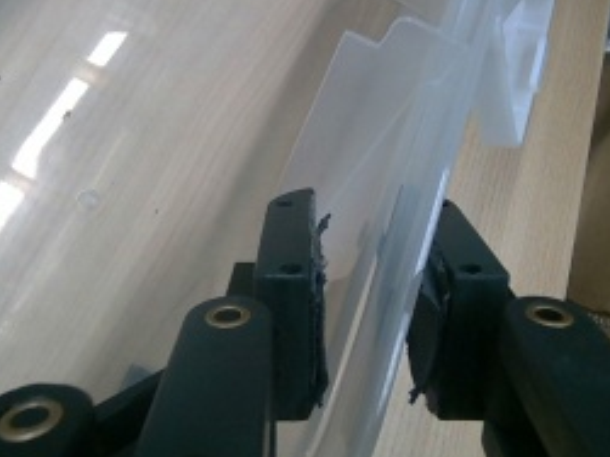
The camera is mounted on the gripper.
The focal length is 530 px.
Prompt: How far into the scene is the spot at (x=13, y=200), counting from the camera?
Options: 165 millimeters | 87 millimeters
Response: 165 millimeters

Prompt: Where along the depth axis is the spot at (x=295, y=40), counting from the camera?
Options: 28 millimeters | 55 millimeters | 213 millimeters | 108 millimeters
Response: 213 millimeters

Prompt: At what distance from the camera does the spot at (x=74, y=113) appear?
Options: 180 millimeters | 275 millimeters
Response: 180 millimeters

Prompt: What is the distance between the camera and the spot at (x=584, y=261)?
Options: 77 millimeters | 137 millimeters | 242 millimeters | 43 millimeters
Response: 242 millimeters

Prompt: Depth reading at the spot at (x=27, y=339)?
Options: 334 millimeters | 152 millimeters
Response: 152 millimeters

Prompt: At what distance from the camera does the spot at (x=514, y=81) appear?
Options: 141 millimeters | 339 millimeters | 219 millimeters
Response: 141 millimeters

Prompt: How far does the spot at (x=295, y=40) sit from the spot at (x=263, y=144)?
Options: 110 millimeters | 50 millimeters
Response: 50 millimeters

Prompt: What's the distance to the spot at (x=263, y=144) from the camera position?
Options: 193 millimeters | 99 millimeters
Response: 193 millimeters

